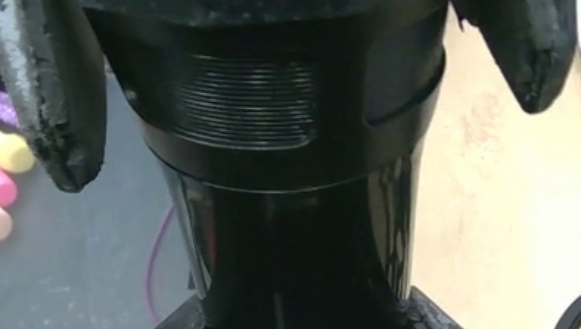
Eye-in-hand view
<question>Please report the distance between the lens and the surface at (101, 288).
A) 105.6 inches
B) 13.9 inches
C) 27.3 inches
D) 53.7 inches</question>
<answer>C) 27.3 inches</answer>
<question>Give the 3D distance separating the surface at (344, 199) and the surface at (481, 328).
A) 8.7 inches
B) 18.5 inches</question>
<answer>B) 18.5 inches</answer>
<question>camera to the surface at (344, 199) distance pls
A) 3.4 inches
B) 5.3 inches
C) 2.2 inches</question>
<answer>A) 3.4 inches</answer>
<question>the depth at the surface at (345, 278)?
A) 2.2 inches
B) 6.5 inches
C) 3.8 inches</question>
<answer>C) 3.8 inches</answer>
